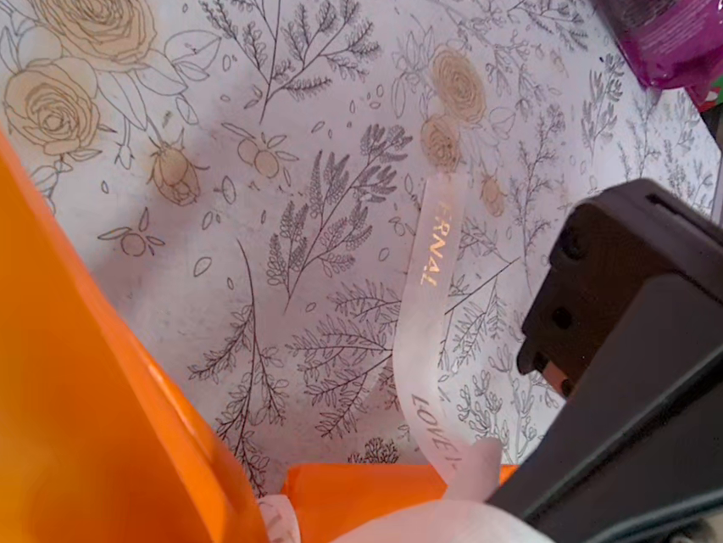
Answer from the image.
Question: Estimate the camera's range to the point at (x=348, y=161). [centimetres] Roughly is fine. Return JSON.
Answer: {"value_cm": 26}

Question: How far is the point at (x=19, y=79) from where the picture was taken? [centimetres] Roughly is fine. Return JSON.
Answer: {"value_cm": 18}

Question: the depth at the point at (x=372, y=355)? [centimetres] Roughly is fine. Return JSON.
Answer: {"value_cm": 23}

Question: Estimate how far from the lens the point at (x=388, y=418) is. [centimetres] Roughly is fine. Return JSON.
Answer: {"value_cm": 23}

